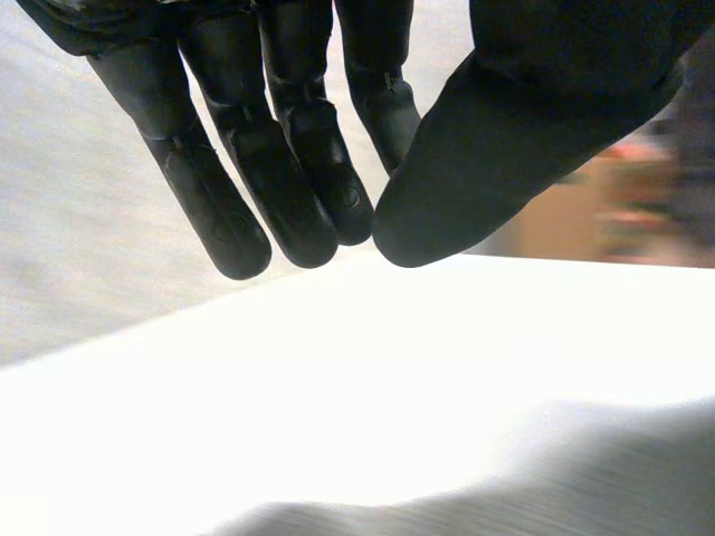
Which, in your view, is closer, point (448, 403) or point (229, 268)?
point (229, 268)

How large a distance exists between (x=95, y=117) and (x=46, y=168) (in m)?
0.082

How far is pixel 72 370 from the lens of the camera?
0.441 metres

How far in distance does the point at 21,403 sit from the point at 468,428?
384 mm

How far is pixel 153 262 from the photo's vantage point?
1.888 feet

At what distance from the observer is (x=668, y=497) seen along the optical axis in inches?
7.68

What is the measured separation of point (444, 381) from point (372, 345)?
0.095m

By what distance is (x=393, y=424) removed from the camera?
281 millimetres

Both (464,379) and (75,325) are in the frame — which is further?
(75,325)

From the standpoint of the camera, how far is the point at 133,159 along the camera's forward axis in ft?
1.788

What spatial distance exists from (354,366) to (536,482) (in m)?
0.181

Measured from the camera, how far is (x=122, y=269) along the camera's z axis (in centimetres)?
54.5

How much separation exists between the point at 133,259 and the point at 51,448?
0.939 feet

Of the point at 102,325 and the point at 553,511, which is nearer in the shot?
the point at 553,511

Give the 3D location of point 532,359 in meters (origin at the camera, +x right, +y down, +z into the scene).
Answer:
(0.137, 0.069, 0.345)

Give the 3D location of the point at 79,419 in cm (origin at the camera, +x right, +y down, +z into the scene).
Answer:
(-22.4, 11.9, 34.9)

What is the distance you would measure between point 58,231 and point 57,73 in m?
0.174

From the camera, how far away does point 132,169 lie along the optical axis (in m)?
0.545

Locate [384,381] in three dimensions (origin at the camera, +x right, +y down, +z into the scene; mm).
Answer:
(20, 84, 337)

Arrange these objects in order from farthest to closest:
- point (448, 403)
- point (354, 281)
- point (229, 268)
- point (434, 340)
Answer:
point (354, 281) → point (434, 340) → point (448, 403) → point (229, 268)

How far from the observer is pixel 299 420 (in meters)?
0.304

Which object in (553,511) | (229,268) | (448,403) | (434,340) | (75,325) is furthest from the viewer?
(75,325)

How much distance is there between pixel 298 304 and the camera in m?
0.567
